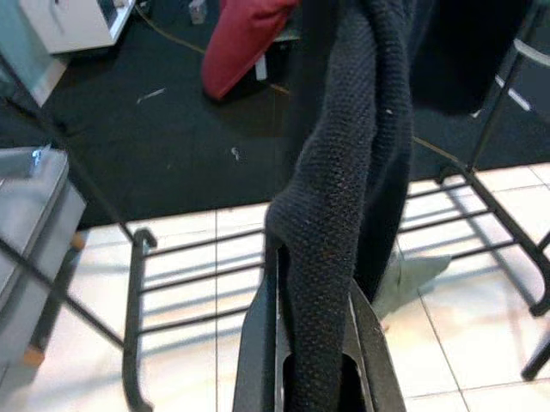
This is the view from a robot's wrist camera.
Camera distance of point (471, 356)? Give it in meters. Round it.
0.80 meters
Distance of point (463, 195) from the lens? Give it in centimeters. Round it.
112 centimeters
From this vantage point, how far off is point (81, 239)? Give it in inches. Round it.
43 inches
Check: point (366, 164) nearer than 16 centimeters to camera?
Yes
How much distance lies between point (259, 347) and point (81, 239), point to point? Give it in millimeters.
1188 millimeters
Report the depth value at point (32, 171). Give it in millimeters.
824 millimeters
